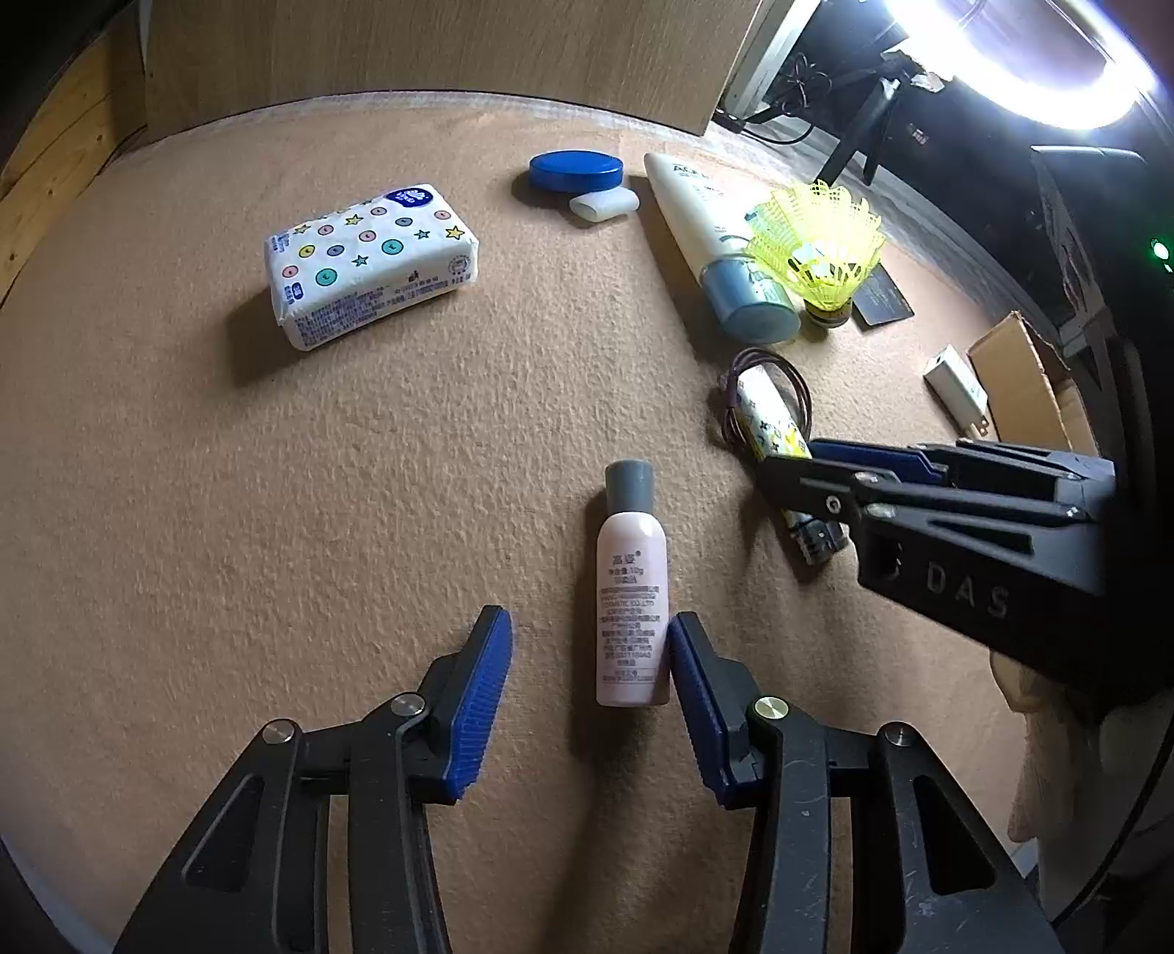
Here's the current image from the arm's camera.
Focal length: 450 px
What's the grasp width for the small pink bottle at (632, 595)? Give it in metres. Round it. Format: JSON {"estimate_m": 0.02}
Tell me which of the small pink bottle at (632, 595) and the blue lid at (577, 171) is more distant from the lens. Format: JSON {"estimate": "blue lid"}
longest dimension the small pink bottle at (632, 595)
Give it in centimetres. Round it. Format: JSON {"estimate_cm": 7}
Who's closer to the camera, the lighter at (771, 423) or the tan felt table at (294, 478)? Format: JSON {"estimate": "tan felt table"}
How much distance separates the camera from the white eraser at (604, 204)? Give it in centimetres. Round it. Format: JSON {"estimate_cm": 18}
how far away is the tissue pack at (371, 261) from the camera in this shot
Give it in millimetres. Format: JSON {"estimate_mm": 120}
